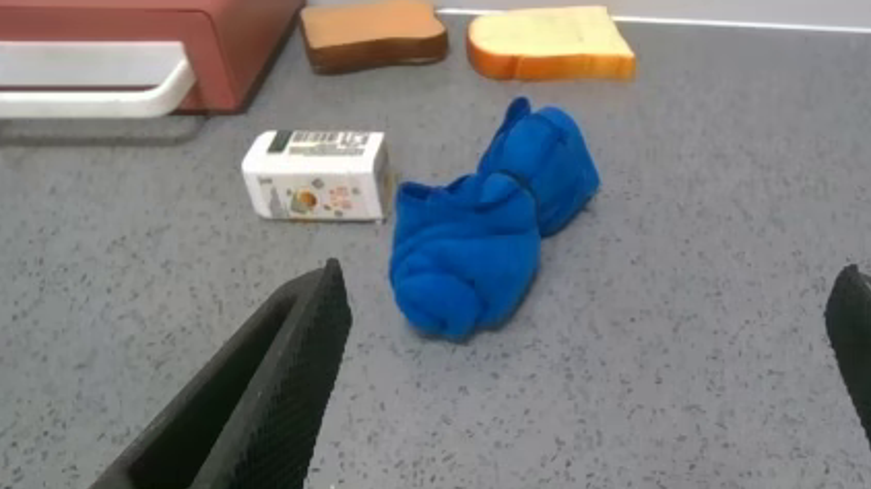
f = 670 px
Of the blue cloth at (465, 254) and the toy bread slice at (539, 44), the blue cloth is taller.
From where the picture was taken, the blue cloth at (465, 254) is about 32.0 cm away.
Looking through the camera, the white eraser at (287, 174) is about 38.1 cm away.
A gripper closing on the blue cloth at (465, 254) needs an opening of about 7.2 cm.
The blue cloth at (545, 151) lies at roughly 37.0 cm from the camera.
